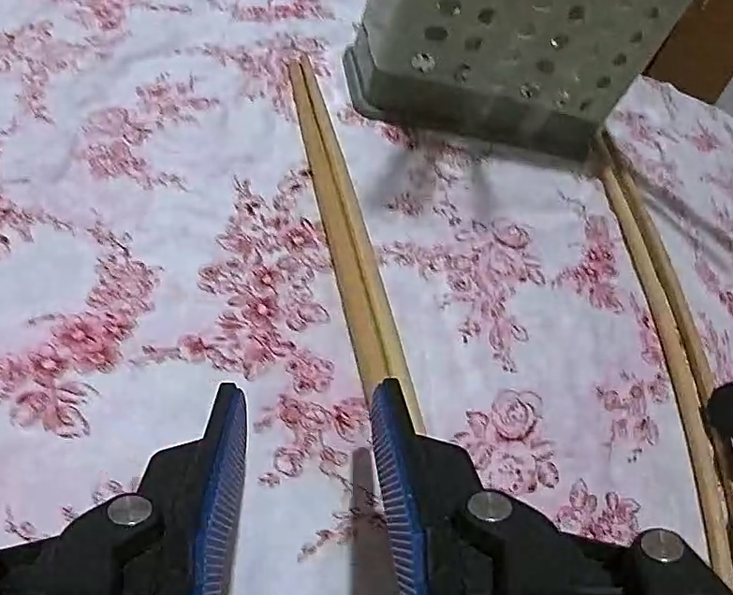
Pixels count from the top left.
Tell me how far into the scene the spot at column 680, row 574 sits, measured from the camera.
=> 6.8 cm, roughly.
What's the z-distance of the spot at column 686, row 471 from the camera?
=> That's 18.3 cm.
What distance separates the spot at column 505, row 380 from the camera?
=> About 18.1 cm.
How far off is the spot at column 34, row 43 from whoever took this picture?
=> About 20.5 cm.
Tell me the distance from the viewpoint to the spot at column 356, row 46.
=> It's 25.6 cm away.
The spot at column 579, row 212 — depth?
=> 25.4 cm from the camera.
